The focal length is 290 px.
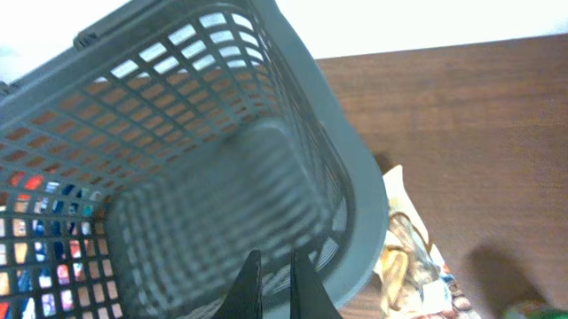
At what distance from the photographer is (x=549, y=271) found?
0.361 meters

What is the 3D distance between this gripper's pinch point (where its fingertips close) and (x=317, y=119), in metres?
0.119

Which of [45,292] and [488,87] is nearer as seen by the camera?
[45,292]

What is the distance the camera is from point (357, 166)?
17.6 cm

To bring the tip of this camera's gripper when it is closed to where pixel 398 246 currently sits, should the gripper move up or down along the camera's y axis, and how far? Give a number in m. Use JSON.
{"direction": "down", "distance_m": 0.082}

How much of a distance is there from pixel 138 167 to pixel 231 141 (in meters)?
0.158

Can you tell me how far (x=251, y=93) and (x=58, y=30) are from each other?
0.366 meters

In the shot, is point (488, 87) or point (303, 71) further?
point (488, 87)

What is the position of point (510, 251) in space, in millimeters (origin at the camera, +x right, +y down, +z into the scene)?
(303, 123, 376)

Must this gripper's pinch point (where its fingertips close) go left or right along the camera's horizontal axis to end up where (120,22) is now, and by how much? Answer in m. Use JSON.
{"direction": "left", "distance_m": 0.156}

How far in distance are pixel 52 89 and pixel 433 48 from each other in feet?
1.758

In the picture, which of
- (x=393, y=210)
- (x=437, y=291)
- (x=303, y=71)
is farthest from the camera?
(x=393, y=210)

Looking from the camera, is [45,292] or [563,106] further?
[563,106]

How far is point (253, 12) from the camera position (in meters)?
0.244

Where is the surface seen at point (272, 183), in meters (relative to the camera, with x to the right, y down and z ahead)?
(-0.015, 0.040, 0.458)

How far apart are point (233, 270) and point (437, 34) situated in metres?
0.484

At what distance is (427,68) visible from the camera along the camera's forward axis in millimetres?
471

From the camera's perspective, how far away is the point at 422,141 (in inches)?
17.38

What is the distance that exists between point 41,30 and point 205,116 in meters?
0.340

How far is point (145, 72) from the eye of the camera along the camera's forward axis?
1.077ft

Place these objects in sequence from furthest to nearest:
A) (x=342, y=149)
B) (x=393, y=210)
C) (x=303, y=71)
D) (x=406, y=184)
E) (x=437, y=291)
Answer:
(x=406, y=184), (x=393, y=210), (x=437, y=291), (x=303, y=71), (x=342, y=149)

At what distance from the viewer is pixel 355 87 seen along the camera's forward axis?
492 mm

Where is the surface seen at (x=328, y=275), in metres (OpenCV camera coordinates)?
(0.027, 0.066, 0.163)

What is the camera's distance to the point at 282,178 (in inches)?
17.96

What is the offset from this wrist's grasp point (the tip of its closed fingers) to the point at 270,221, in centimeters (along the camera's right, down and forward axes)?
(-1.7, 6.3, 34.8)

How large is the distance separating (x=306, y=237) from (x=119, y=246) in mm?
319

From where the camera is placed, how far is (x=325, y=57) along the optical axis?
1.711ft
